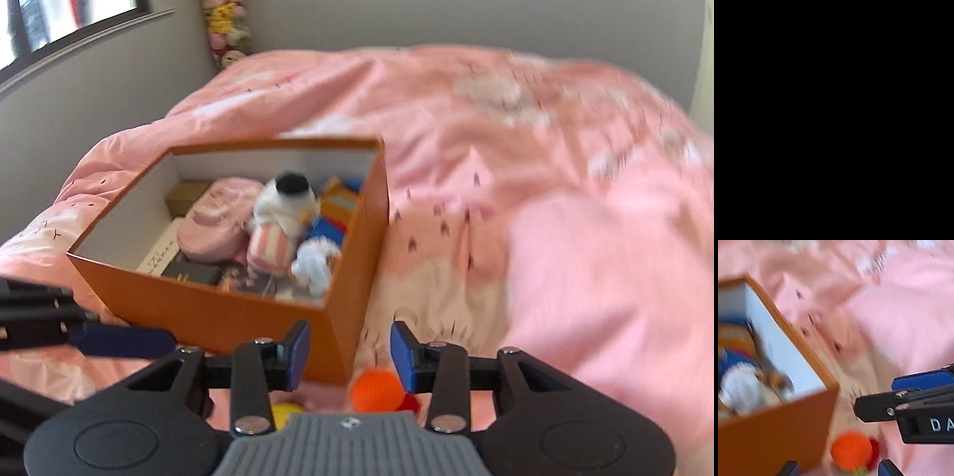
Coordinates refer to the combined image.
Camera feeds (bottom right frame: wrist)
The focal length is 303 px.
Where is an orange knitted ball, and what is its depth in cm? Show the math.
Pixel: (855, 451)
Edge pixels: (850, 475), (858, 431)
Size in pixels = sqrt((858 - 850)**2 + (475 - 431)**2) = 45 px
Actual size ~ 4.6 cm
Distance = focal length * actual size / size in pixels = 303 * 4.6 / 45 = 31.0 cm
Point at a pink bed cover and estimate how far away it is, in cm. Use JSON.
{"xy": [921, 306], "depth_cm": 35.6}
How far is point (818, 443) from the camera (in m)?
0.267
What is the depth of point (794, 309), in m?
0.464
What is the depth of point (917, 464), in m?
0.289
